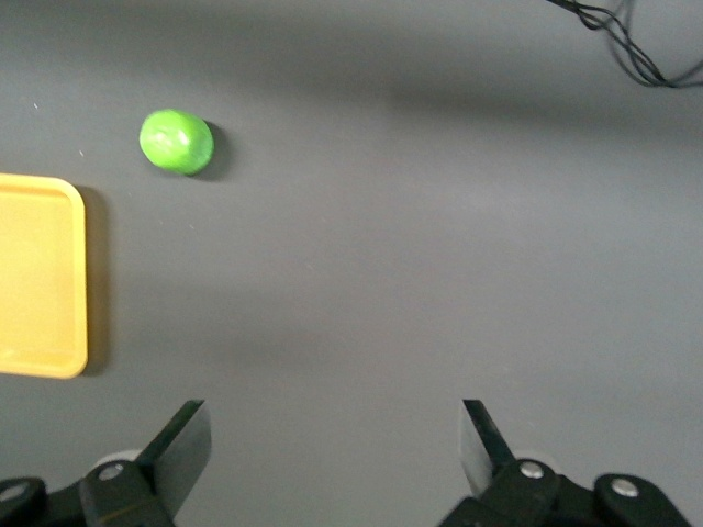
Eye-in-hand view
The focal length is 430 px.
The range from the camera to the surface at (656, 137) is 20.2 inches.
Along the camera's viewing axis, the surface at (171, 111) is 19.2 inches out.
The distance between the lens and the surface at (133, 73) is 21.0 inches.
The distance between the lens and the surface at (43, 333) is 23.2 inches.
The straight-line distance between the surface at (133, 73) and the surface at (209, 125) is 4.6 inches.
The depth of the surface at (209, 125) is 21.2 inches.
